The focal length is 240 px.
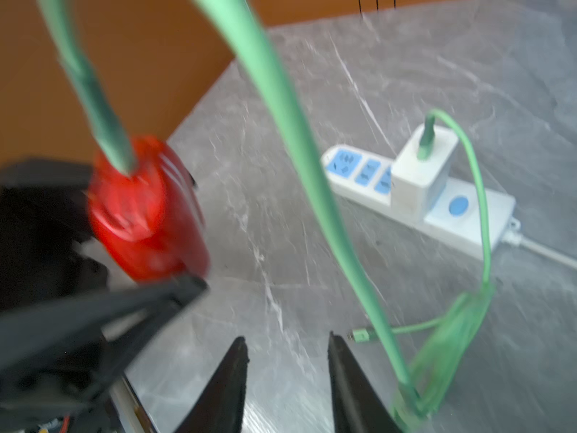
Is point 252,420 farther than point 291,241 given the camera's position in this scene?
No

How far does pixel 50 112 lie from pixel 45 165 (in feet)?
1.55

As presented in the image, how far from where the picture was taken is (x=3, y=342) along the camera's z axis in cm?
7.6

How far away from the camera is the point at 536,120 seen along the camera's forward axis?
254 mm

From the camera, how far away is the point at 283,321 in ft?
0.84

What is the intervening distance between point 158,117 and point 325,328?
58.3 centimetres

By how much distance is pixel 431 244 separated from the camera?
23.7cm

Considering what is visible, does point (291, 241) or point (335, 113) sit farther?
point (335, 113)

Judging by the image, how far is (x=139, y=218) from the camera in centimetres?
8.2

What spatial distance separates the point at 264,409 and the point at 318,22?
2.178 feet

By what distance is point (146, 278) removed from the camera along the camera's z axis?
93mm

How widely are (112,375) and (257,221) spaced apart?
0.24 metres

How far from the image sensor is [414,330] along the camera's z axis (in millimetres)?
211

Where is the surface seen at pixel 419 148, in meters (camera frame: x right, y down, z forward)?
(0.099, -0.049, 0.183)

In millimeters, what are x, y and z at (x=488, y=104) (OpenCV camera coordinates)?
(237, -123, 284)

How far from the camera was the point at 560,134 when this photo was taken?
23.9cm

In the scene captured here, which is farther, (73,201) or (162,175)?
(73,201)
